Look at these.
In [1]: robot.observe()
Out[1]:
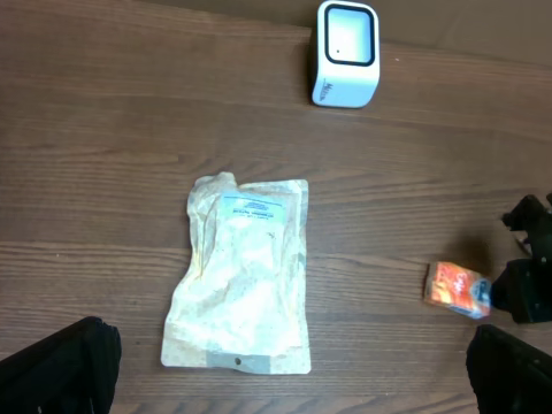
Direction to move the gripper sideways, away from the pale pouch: right.
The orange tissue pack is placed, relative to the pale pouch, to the right in this shot.
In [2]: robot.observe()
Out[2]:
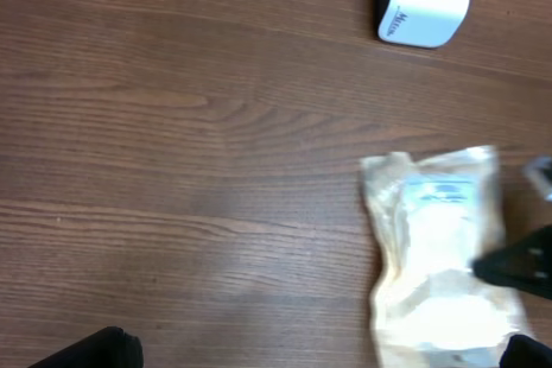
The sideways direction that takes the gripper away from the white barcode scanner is left.
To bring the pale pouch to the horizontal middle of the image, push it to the left.
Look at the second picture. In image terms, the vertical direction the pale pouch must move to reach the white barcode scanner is up.
